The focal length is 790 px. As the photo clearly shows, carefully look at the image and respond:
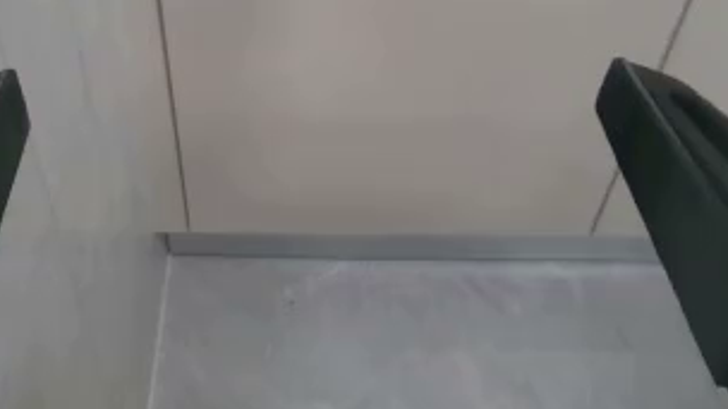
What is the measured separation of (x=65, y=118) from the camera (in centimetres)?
42.0

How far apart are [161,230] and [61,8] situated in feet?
1.235

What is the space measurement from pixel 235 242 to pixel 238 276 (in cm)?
3.9

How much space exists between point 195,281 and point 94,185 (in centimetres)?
36.2

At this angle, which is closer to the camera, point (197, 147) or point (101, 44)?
point (101, 44)

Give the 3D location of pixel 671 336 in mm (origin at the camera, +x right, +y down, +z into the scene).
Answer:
(312, 133, 876)

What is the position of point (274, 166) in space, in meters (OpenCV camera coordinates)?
(-0.082, -0.035, 0.703)

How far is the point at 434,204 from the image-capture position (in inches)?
30.05

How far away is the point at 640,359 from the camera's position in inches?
33.61

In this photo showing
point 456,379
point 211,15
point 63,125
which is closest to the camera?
point 63,125

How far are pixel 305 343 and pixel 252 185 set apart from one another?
0.194 meters

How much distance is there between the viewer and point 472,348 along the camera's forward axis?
841mm

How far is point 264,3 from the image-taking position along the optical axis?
1.859 feet

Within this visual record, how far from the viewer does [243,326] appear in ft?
2.711

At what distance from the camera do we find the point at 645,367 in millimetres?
848

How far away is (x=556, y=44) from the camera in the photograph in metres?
0.625

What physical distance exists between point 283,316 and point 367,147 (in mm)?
241

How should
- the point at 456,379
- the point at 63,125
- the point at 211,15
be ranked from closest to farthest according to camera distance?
1. the point at 63,125
2. the point at 211,15
3. the point at 456,379

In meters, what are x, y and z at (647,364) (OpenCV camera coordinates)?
(0.279, 0.158, 0.850)

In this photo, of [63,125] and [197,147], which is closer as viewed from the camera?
[63,125]

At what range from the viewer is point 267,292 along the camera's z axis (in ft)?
2.805

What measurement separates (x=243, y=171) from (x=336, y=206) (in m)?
0.101
